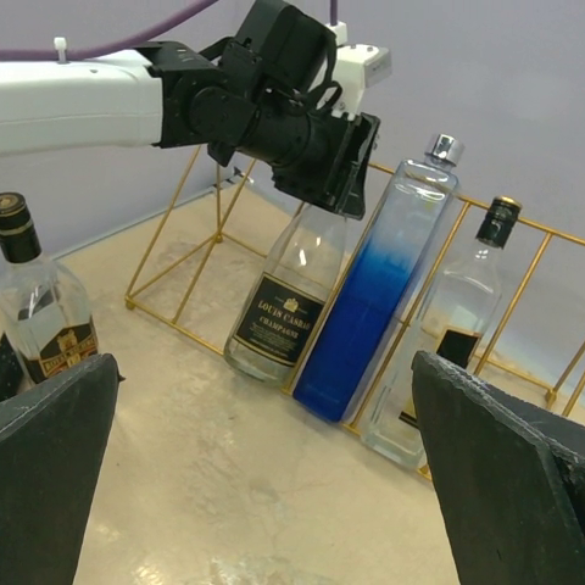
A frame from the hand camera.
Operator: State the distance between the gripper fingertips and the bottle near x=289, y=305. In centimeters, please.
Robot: approx 41.2 cm
